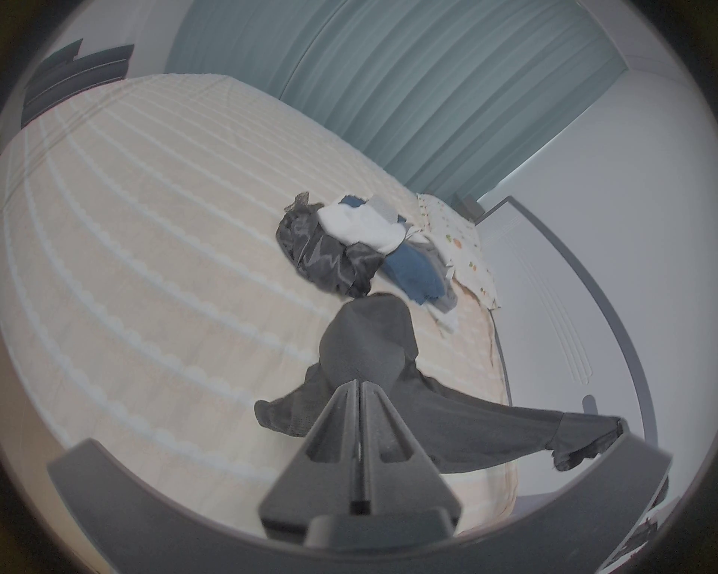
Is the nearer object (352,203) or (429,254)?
(352,203)

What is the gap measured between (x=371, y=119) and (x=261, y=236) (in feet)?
4.477

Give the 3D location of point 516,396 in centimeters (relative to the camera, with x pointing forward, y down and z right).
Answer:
(46.9, 35.9, 52.0)

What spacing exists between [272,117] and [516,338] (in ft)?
4.324

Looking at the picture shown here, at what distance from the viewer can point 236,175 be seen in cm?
33.7

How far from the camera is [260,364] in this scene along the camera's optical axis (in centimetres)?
20.8

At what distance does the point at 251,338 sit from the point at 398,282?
0.331 meters

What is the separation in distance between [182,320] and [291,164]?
1.620ft

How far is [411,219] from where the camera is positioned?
77.6 centimetres

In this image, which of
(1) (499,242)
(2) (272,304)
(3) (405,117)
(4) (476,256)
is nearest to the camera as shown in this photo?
(2) (272,304)

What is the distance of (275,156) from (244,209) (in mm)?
273

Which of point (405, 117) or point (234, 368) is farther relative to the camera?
point (405, 117)

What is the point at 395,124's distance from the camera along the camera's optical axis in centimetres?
108.9

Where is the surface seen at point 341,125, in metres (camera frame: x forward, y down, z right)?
(1.150, -1.175, -0.120)

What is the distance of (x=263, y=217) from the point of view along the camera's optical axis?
1.070 ft

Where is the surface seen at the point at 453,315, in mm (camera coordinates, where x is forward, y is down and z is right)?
(498, 79, 262)

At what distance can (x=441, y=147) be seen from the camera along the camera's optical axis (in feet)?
3.754

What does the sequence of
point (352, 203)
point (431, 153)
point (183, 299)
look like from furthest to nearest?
point (431, 153) → point (352, 203) → point (183, 299)

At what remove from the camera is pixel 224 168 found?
1.066 ft

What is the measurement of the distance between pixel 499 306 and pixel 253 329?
88.4 centimetres

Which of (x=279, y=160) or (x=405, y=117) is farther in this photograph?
(x=405, y=117)

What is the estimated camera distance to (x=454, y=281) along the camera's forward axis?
0.706 meters

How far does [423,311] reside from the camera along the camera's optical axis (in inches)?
18.76
